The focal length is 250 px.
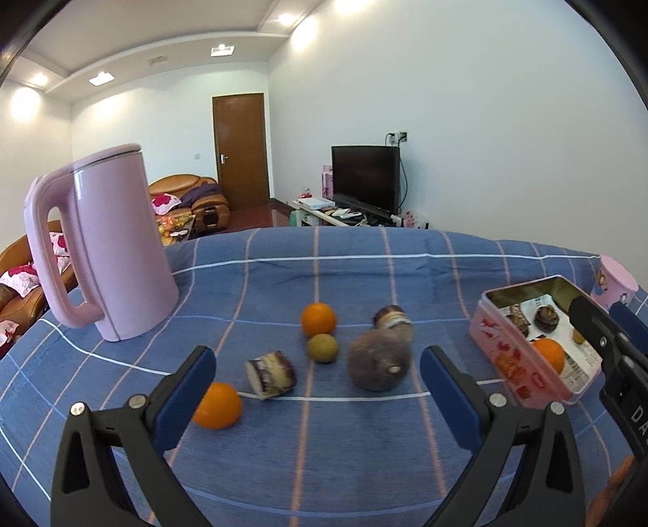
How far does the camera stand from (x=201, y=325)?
0.830 feet

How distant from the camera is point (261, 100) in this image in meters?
3.41

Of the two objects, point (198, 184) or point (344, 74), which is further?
point (198, 184)

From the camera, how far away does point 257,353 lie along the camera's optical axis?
220 mm

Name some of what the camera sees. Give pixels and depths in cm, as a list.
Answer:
- blue checked cloth [324, 446]: 14.0 cm
- round brown fruit [378, 360]: 16.4 cm
- small green fruit [323, 348]: 20.4 cm
- tall pink kettle [109, 251]: 19.2 cm

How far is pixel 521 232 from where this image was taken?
866 millimetres

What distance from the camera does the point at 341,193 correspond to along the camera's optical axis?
77.95 inches

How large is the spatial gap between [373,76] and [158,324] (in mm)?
2056

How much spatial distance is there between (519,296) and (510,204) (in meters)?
1.01

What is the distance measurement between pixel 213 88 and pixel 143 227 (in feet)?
14.41

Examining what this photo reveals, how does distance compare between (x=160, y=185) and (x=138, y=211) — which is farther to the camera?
(x=160, y=185)

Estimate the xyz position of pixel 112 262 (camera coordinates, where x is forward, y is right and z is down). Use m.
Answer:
(0.198, -0.219, -0.016)

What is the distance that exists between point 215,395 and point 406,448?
0.445 feet

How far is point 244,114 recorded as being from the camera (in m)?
3.41

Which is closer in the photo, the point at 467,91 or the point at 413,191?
the point at 467,91

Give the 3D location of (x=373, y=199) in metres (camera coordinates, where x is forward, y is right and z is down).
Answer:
(1.649, 0.397, -0.543)

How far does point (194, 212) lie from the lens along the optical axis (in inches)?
108.96

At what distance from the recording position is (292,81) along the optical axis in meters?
2.54
